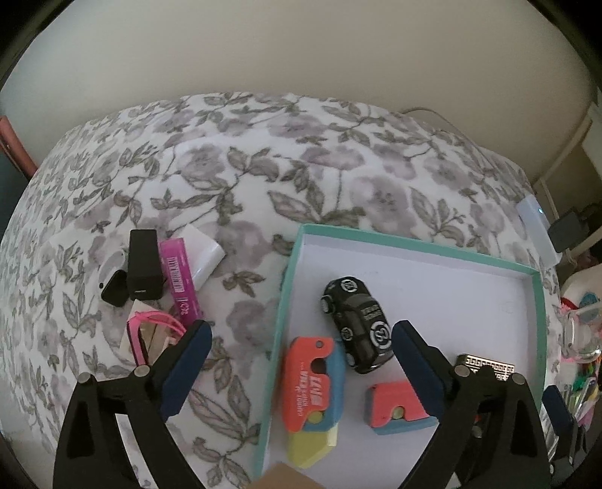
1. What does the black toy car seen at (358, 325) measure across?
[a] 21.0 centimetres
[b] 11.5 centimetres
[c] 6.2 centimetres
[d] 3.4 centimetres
[d] 3.4 centimetres
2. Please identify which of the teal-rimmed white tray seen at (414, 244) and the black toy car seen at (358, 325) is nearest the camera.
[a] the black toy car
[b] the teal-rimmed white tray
[a] the black toy car
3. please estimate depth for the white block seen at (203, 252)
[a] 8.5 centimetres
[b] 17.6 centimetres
[b] 17.6 centimetres
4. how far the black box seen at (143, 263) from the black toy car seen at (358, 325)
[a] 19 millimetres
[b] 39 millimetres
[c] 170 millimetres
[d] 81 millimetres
[c] 170 millimetres
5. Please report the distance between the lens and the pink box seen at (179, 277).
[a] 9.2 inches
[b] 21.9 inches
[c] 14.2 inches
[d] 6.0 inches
[d] 6.0 inches
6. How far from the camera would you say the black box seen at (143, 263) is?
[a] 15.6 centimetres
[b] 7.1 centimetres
[a] 15.6 centimetres
